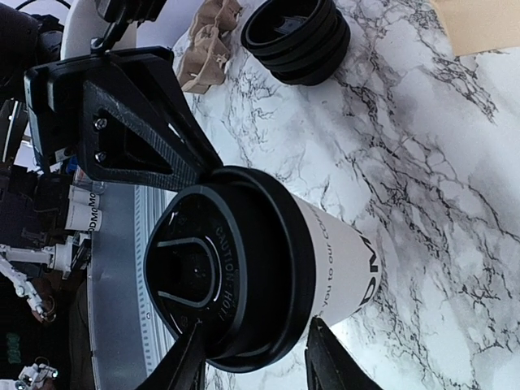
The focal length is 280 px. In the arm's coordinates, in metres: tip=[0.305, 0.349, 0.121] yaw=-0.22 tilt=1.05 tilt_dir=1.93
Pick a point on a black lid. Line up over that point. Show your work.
Black lid: pixel (230, 266)
Where the gripper would land: (256, 334)
Offset right in the image: about 0.001 m
Offset up in the image: about 0.025 m
Image right, in the arm's axes = (cos(yaw), sin(yaw)) = (cos(-0.22), sin(-0.22)) = (0.976, -0.218)
Image up, in the arm's axes = (-sin(yaw), cos(yaw)) = (0.218, 0.976)
Move = offset right * image right + offset up * image up = 0.001 * (0.976, -0.218) + 0.025 * (0.218, 0.976) = (0.006, 0.024) m
New position = tip + move = (0.305, 0.349) + (0.006, 0.024) = (0.311, 0.373) m
Distance to move = sqrt(0.006^2 + 0.024^2) = 0.025 m
Lined up to begin with (within 0.02 m)? 0.025 >= 0.02, so no
